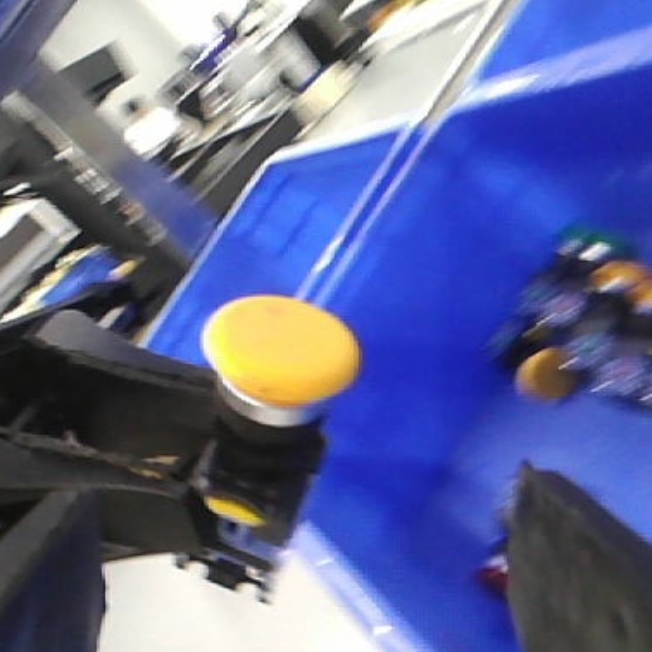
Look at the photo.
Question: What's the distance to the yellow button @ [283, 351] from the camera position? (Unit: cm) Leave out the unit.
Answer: 20.3

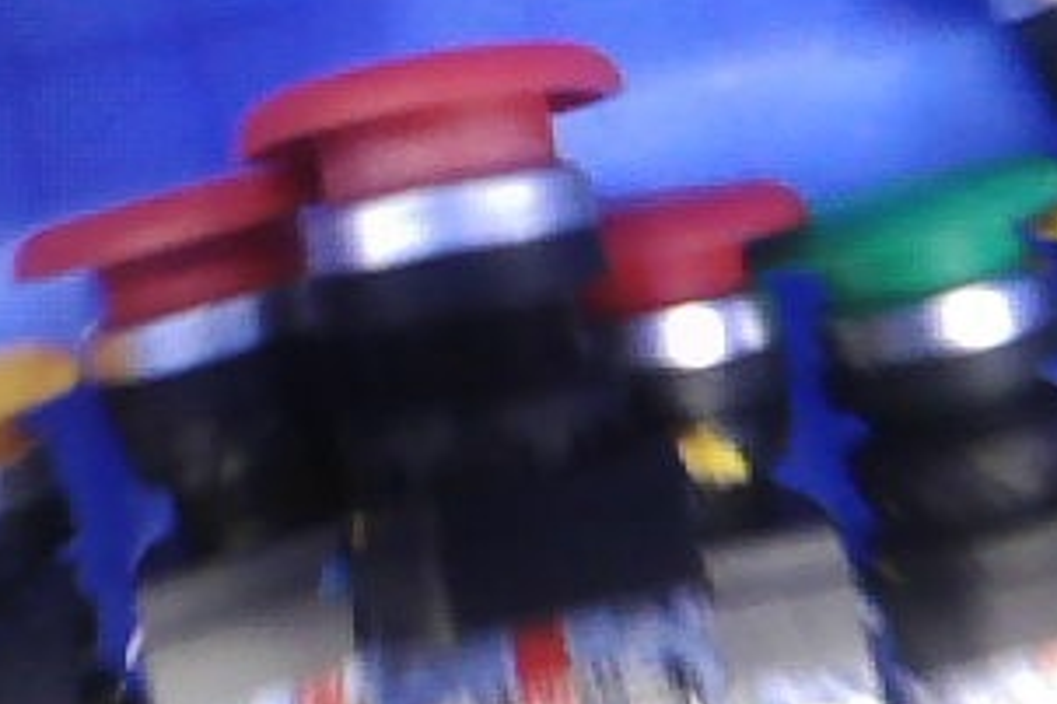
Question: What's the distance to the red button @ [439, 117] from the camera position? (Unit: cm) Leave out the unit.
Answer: 15.9

